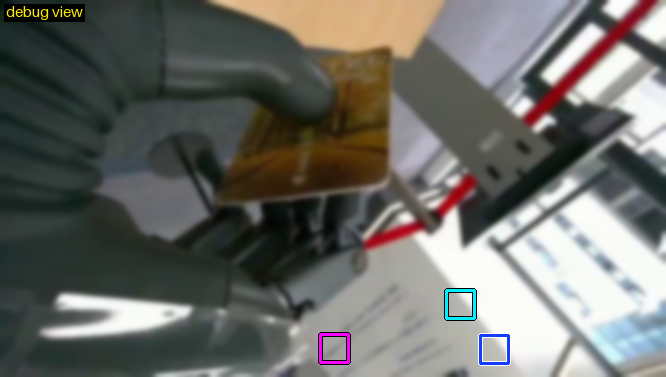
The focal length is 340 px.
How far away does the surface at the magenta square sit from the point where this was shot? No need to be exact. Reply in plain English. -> 3.8 meters, roughly.
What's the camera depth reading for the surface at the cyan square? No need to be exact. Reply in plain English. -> 2.8 meters from the camera.
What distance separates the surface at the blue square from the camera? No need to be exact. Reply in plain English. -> 2.6 meters from the camera.
